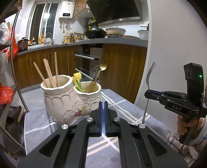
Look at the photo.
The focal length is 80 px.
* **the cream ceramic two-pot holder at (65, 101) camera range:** 160 millimeters
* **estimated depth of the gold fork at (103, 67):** 264 millimeters
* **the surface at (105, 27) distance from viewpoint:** 1217 millimeters
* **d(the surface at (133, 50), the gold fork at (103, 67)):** 291 millimeters
